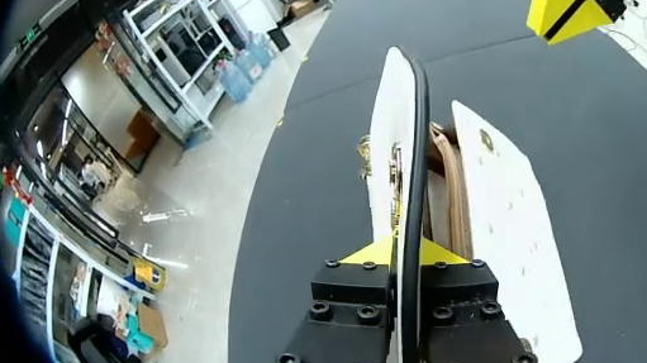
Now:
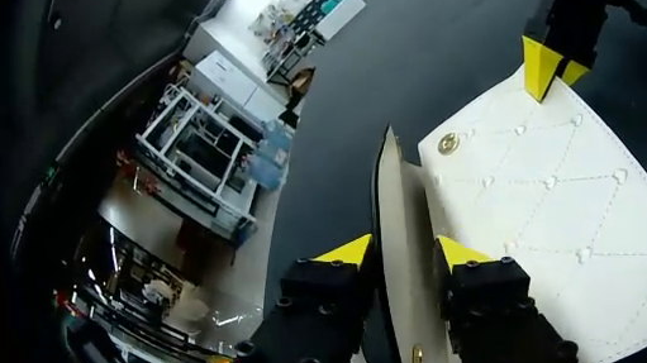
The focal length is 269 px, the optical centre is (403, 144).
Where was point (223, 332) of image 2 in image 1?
[146, 228]
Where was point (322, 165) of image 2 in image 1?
[330, 124]
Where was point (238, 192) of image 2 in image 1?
[203, 94]
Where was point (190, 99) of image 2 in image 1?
out of view
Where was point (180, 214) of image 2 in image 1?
[140, 100]
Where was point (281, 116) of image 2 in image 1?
[270, 32]
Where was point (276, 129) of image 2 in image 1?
[261, 43]
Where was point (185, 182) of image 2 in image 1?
[156, 71]
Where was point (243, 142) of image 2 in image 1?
[225, 46]
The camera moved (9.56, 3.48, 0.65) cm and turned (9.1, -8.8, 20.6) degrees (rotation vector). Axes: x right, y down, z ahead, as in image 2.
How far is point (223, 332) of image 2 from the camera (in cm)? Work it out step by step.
In image 1: (146, 228)
Lens distortion: too large to triangulate
Depth ≈ 202.7 cm
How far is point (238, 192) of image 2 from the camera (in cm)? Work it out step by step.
In image 1: (203, 94)
Lens distortion: too large to triangulate
Depth ≈ 328.5 cm
